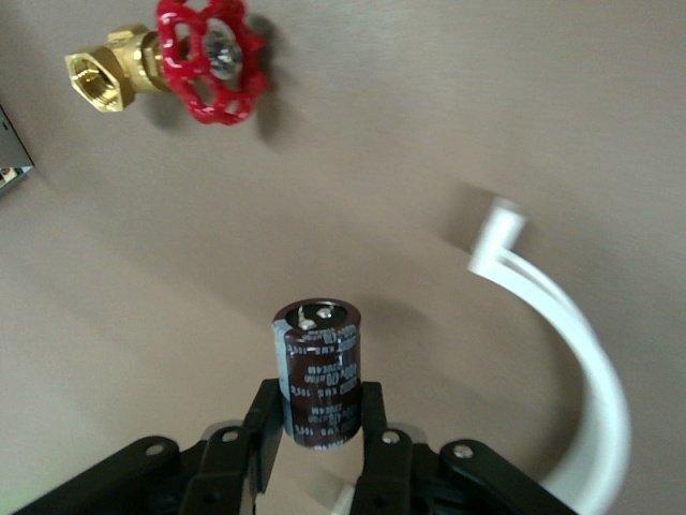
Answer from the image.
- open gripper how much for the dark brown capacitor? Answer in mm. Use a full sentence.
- Side to side, the width of the dark brown capacitor is about 28 mm.
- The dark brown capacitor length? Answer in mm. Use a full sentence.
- Based on the photo, the length of the dark brown capacitor is estimated at 51 mm.
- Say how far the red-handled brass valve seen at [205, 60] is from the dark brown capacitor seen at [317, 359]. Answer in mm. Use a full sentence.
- The red-handled brass valve and the dark brown capacitor sit about 105 mm from each other.
